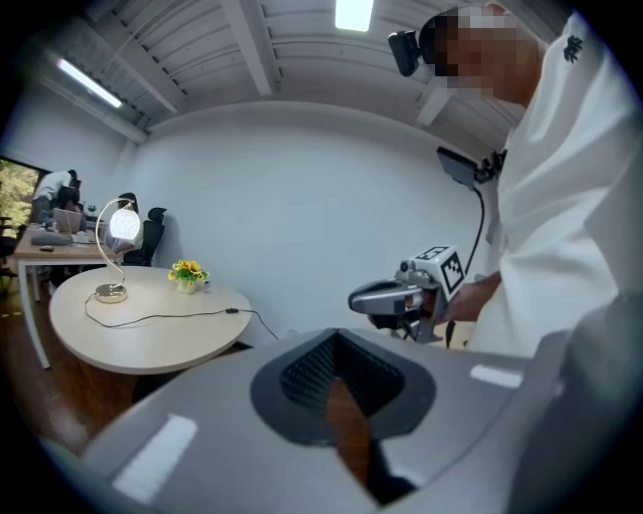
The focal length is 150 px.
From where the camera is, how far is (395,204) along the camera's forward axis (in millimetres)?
1079

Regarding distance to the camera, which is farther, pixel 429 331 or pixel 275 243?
pixel 275 243

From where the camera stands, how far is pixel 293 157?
1137mm

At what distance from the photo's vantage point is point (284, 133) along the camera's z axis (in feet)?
3.74

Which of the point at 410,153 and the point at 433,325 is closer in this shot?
the point at 433,325

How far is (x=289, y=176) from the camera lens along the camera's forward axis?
114.6 cm

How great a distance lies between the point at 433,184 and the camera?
40.63 inches

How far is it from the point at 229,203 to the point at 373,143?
1.36 metres

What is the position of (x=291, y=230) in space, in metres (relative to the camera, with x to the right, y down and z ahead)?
(-0.244, -0.197, 1.159)

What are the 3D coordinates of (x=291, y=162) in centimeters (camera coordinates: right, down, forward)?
(-26.2, -78.6, 114.0)

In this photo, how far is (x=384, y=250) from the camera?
3.626ft

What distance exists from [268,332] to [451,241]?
1774 mm

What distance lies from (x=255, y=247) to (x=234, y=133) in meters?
1.28

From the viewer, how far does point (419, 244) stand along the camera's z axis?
1077 millimetres

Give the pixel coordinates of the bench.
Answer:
[150,342]

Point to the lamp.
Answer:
[110,291]

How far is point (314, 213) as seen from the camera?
1140mm

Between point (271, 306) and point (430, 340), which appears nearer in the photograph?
point (430, 340)

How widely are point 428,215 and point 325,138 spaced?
3.532 feet
